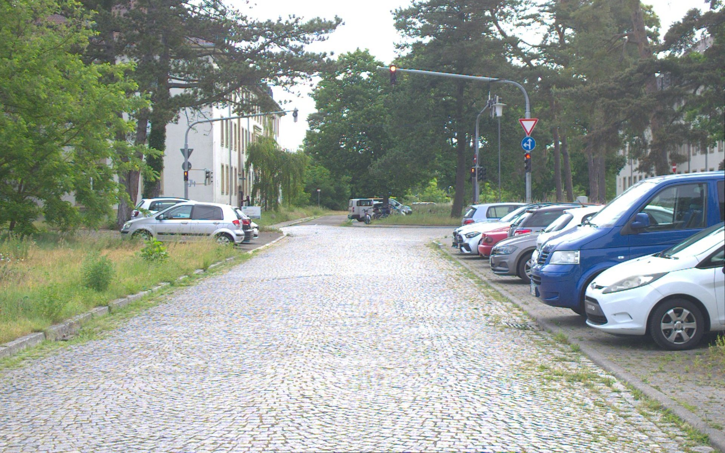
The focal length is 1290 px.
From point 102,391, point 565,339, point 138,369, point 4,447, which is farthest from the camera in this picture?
point 565,339

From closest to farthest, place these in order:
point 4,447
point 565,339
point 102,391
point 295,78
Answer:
point 4,447 < point 102,391 < point 565,339 < point 295,78

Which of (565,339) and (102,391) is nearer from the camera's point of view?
(102,391)

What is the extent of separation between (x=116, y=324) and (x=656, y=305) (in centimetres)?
711

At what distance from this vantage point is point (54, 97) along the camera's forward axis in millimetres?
36061

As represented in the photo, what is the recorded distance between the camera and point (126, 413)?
9416mm

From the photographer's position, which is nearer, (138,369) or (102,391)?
(102,391)

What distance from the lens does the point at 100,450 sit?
7983 mm

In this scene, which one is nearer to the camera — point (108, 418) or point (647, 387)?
point (108, 418)

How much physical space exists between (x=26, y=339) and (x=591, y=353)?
6207 mm

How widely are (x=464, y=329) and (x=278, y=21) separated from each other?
4918 cm

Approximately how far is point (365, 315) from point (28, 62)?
70.1 feet

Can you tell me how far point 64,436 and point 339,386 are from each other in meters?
2.78

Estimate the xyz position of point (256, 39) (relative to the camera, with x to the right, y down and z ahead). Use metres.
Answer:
(-4.89, -8.55, 60.99)

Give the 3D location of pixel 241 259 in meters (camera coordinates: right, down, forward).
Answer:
(-3.14, 0.98, 34.07)

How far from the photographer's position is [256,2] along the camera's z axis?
6212 centimetres

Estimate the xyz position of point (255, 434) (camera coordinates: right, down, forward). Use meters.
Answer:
(-0.69, 1.39, 8.53)

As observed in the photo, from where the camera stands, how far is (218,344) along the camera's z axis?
1419 cm

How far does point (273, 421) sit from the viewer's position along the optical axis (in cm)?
906

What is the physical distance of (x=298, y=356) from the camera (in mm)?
12921

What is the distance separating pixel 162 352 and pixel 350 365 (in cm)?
227

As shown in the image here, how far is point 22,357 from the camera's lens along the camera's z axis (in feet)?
44.9

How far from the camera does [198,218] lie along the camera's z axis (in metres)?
39.5
